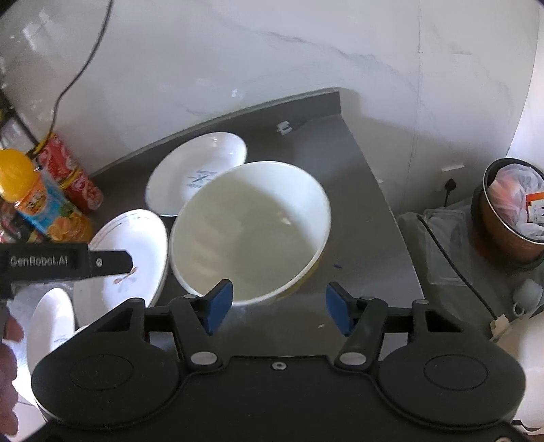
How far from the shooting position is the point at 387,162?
48.7 centimetres

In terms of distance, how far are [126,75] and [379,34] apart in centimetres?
39.0

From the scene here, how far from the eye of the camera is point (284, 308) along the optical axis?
0.23 meters

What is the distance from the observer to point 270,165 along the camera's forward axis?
9.35 inches

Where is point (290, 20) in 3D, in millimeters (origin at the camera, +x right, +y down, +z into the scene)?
(14, -284, 259)

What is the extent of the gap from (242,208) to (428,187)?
0.52 meters

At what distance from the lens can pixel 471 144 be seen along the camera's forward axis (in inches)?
17.55

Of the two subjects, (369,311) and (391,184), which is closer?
(369,311)

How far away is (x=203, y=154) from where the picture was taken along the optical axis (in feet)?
1.24

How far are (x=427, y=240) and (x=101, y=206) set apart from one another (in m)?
0.66

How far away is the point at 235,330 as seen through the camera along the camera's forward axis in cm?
23.0

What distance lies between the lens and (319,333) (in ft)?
0.69

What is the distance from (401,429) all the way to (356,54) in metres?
0.41

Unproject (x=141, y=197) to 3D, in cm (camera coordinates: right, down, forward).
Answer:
(-24.0, -5.6, 39.0)

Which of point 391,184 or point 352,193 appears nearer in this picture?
point 352,193

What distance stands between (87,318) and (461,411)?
39.1cm

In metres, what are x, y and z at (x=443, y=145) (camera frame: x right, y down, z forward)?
(0.358, -0.186, 0.450)

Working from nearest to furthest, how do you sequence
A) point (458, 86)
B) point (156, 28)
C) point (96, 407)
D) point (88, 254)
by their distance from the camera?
point (96, 407), point (88, 254), point (156, 28), point (458, 86)

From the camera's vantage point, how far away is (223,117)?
37.2 centimetres

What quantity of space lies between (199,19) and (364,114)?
30.9 centimetres

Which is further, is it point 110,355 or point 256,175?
point 256,175

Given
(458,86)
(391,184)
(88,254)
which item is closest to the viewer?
(88,254)

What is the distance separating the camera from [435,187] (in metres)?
0.56
